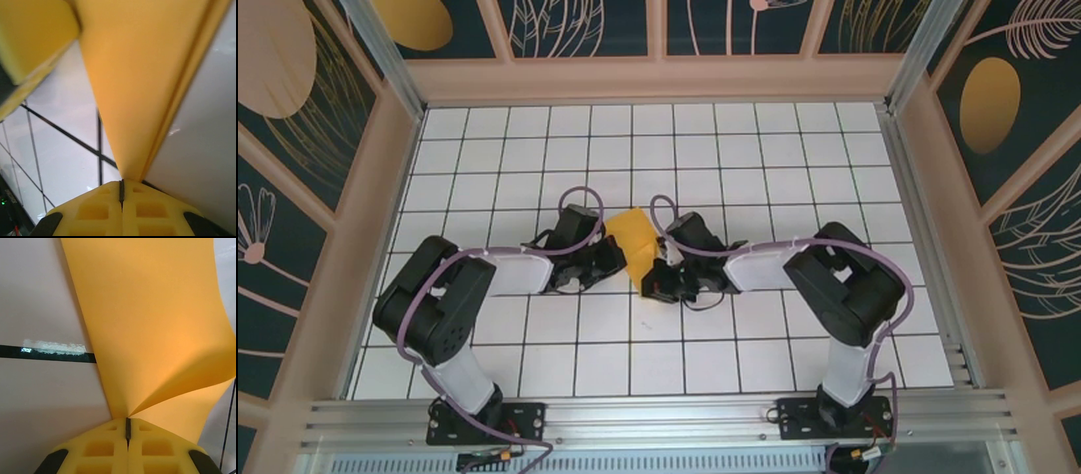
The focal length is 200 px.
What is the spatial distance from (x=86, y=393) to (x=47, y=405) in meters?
0.016

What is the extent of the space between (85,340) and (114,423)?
0.123 ft

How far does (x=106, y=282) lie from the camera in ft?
0.265

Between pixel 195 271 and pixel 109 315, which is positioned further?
pixel 195 271

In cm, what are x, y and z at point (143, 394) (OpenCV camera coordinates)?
(1.3, 2.0, 10.0)

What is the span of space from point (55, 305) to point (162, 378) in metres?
0.067

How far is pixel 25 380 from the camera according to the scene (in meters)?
0.068

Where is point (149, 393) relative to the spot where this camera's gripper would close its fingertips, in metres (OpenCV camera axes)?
(0.011, -0.015, 0.008)

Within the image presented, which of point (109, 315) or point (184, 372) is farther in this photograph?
point (184, 372)

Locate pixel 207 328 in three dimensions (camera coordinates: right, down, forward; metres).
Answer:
(0.059, -0.018, 0.125)

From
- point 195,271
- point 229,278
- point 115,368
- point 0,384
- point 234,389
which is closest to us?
point 0,384

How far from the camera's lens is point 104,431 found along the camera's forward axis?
0.076 metres

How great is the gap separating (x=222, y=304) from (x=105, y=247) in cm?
9.5

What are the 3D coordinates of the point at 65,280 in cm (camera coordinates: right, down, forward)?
(-1.9, -2.8, 7.1)

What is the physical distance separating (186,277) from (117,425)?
8.7cm

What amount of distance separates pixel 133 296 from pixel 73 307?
0.098 feet

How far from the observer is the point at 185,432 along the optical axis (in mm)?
126

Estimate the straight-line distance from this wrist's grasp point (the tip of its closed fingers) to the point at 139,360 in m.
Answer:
0.033

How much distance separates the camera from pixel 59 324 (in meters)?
0.072

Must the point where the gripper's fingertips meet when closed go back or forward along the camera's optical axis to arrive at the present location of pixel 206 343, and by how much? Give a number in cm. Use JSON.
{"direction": "forward", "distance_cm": 3.3}

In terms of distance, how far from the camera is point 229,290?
13.6 centimetres

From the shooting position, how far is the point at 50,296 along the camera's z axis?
6.9 cm

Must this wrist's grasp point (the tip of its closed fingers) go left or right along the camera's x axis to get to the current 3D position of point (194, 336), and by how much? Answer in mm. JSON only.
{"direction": "right", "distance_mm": 43}

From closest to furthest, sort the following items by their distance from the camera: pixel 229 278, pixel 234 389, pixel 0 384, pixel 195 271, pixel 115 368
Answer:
pixel 0 384 < pixel 115 368 < pixel 195 271 < pixel 229 278 < pixel 234 389

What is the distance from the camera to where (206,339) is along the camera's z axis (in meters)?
0.125

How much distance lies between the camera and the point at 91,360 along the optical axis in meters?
0.081

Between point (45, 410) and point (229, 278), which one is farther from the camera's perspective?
point (229, 278)
